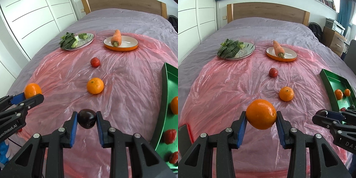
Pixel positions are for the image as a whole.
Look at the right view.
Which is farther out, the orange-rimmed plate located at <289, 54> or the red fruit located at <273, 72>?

I'd go with the orange-rimmed plate.

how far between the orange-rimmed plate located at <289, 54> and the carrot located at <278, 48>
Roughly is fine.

approx 9 centimeters

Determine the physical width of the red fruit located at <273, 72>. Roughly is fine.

3 centimeters, roughly.

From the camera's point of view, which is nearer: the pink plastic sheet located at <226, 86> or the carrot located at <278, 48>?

The nearer one is the pink plastic sheet.

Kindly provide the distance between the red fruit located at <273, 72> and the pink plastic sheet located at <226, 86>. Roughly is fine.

Around 17 centimeters, point to point.

